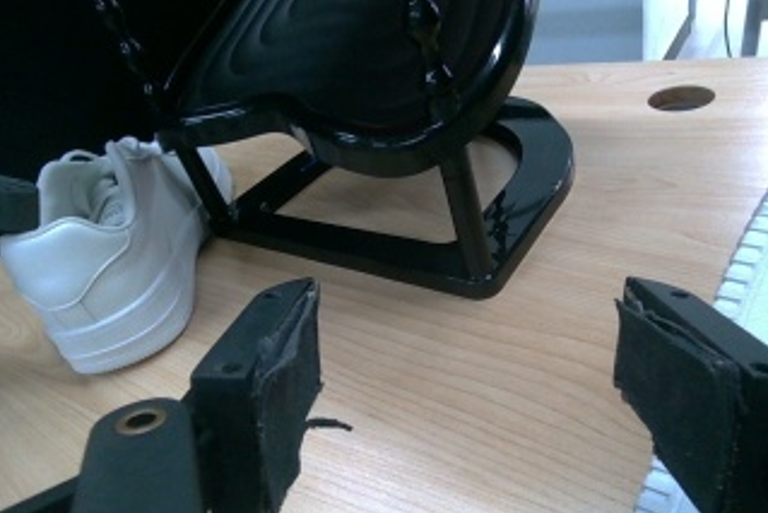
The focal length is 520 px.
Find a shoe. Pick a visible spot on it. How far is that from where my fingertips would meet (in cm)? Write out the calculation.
Where the fingertips would meet: at (463, 324), depth ≈ 11.2 cm
Shoe: at (99, 266), depth ≈ 30.4 cm
Forward = object depth − fingertip depth = 30.4 − 11.2 = 19.2 cm
Right of the fingertips ≈ -19.7 cm
Down from the fingertips ≈ -2.0 cm
Distance = √(forward² + right² + down²) = √(19.2² + (-19.7)² + (-2.0)²) = 27.6 cm
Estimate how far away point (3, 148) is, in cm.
53.7
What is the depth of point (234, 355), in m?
0.074
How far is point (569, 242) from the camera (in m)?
0.319
